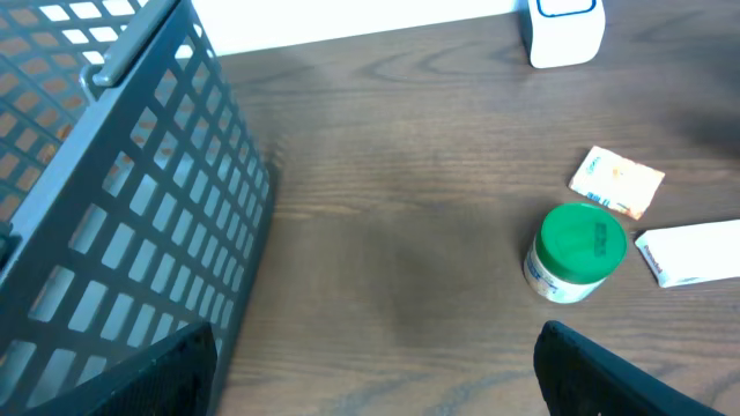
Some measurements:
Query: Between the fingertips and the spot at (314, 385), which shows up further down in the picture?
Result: the spot at (314, 385)
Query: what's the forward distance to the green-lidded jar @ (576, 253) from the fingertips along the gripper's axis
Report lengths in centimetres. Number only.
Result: 18.6
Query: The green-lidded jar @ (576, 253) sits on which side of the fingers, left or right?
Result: right
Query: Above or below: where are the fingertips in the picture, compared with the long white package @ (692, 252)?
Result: below
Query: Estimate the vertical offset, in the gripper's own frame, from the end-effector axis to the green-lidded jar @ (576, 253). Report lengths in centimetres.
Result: down by 9.4
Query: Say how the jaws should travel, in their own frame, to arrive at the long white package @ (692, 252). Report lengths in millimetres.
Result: right by 296, then down by 116, then forward by 222
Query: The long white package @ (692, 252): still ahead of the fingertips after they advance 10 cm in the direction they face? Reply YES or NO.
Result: YES
